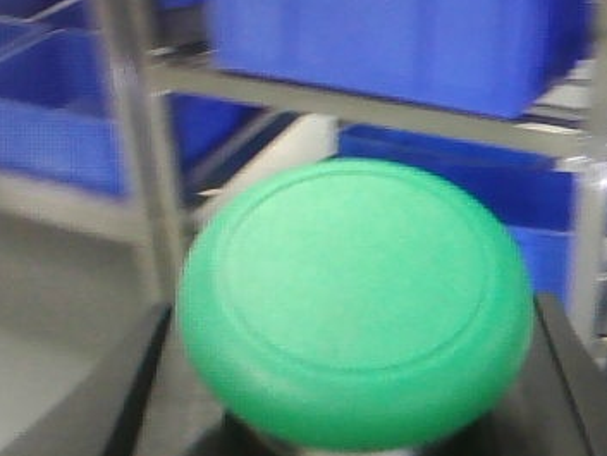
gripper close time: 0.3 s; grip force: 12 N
Determine the distance from the spot at pixel (523, 436) to the spot at pixel (468, 30). In m, please. Format: JSON
=> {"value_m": 0.926}
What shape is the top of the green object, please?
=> Round, like a disc
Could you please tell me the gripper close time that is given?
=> The gripper close time is 0.3 s.
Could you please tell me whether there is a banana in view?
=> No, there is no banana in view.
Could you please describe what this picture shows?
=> A smooth, rounded green object is seen close up in front of a blurry metal shelving rack holding blue bins.
